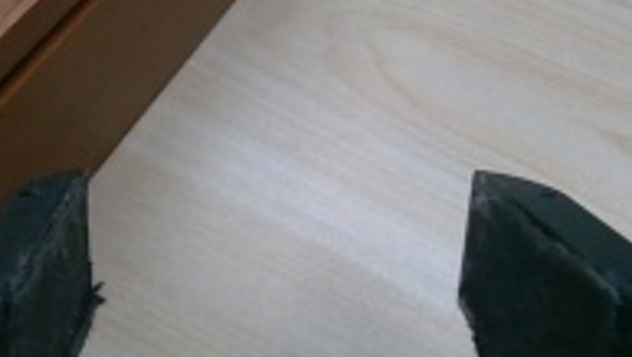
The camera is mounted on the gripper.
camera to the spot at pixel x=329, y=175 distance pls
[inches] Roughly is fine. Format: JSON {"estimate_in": 7}
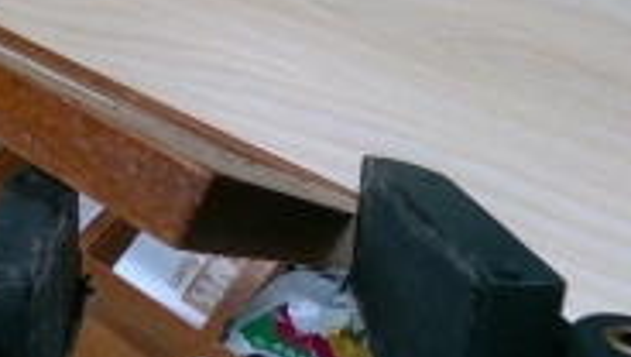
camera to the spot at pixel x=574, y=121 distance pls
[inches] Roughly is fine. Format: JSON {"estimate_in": 14}
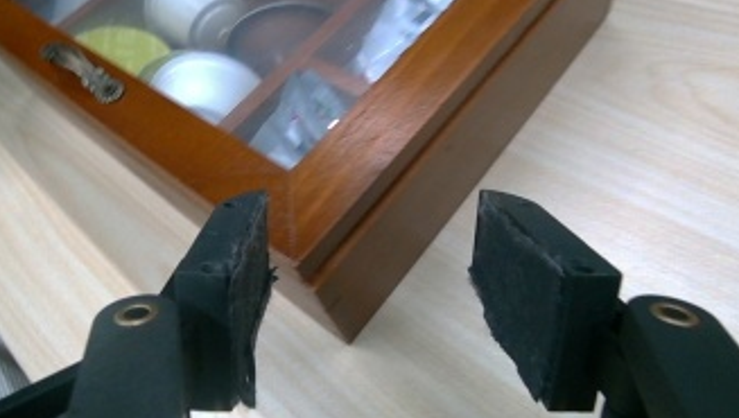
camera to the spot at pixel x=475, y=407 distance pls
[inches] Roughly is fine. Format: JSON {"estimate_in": 6}
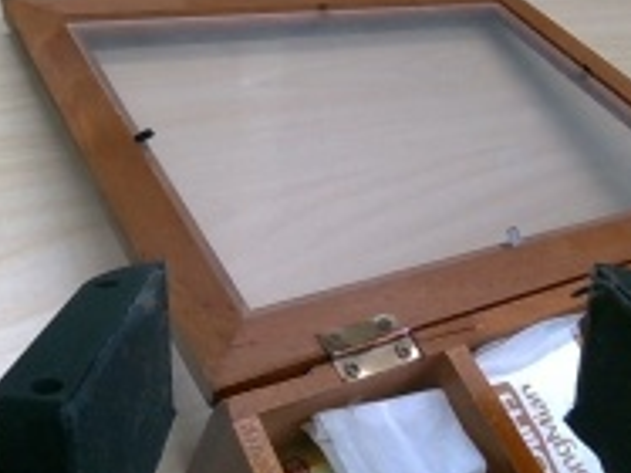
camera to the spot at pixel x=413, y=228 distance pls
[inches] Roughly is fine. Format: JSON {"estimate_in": 11}
